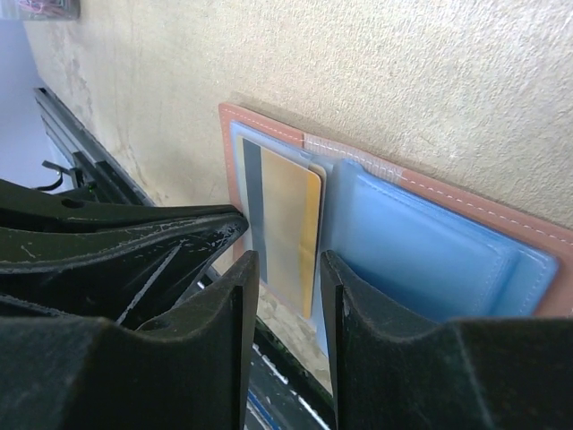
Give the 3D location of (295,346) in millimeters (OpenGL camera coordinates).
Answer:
(2, -77, -213)

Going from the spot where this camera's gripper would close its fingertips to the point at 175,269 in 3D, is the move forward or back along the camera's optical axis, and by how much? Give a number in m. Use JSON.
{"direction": "forward", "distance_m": 0.031}

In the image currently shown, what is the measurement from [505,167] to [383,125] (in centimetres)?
4.0

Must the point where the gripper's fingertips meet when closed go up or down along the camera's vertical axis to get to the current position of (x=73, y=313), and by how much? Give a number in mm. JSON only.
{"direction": "down", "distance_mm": 24}

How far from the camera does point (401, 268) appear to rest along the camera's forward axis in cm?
12.5

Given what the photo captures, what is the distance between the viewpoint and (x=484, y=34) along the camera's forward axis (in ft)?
0.284

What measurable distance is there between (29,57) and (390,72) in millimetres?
630

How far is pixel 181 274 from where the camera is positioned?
0.185 m

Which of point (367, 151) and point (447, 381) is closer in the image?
point (447, 381)

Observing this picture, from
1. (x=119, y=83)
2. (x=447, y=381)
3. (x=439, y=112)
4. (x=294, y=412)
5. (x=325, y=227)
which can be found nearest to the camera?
(x=447, y=381)

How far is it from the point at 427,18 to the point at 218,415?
0.368ft

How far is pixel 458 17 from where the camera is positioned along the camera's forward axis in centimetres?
9.0

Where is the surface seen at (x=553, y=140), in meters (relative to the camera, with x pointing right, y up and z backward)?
(0.063, 0.019, -0.083)

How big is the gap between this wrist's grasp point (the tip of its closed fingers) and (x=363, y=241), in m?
0.033

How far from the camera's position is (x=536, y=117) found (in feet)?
0.277

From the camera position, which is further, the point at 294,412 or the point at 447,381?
the point at 294,412

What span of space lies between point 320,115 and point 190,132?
0.114 m

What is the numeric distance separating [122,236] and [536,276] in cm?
15.4

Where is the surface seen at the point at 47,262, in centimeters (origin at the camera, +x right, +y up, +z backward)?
(-9.2, -1.6, -13.0)

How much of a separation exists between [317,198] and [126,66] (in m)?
0.209

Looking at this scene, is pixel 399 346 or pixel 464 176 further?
pixel 464 176

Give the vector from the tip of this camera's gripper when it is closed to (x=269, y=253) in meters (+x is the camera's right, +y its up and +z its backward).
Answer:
(-0.011, -0.002, -0.039)

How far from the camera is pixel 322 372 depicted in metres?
0.199

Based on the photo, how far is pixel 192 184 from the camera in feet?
0.805

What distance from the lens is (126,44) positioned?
9.80 inches

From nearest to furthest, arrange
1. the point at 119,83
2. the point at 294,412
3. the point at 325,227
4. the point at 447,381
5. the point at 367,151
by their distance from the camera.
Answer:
1. the point at 447,381
2. the point at 367,151
3. the point at 325,227
4. the point at 294,412
5. the point at 119,83

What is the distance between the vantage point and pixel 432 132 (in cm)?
10.5
